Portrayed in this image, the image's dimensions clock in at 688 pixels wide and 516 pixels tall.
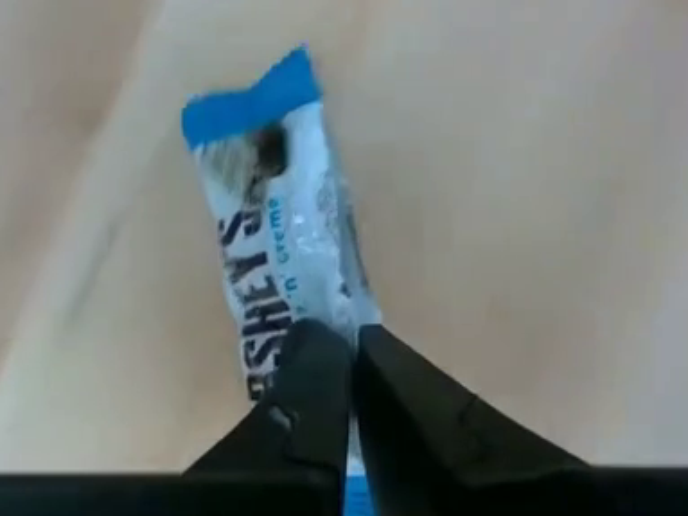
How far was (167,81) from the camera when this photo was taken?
130mm

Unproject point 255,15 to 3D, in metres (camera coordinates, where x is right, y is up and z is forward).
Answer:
(-0.020, 0.054, 0.129)

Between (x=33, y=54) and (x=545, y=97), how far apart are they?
0.116 meters

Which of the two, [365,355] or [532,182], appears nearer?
[365,355]

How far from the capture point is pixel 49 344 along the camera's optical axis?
0.438 feet

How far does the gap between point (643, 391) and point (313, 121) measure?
0.094 meters

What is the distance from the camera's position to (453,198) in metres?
0.132

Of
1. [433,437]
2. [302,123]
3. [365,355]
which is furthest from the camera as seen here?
[302,123]

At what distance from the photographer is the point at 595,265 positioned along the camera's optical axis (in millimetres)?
133

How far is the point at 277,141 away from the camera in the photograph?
116mm

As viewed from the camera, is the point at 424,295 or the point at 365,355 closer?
the point at 365,355

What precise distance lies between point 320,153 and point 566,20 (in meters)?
0.063

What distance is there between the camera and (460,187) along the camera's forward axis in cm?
13.2

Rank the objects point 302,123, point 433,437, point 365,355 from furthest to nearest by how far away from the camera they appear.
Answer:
point 302,123, point 365,355, point 433,437

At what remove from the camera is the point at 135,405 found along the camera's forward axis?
5.29 inches

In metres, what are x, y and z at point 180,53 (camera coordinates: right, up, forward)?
(-0.037, 0.046, 0.130)

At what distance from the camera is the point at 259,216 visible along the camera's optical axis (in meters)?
0.115

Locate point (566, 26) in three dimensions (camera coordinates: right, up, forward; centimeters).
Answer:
(4.8, 5.0, 13.0)

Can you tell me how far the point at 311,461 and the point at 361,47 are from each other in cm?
9.7

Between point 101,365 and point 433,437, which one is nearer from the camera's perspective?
point 433,437

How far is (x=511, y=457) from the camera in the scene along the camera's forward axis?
63 millimetres

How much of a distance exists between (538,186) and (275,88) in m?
0.061
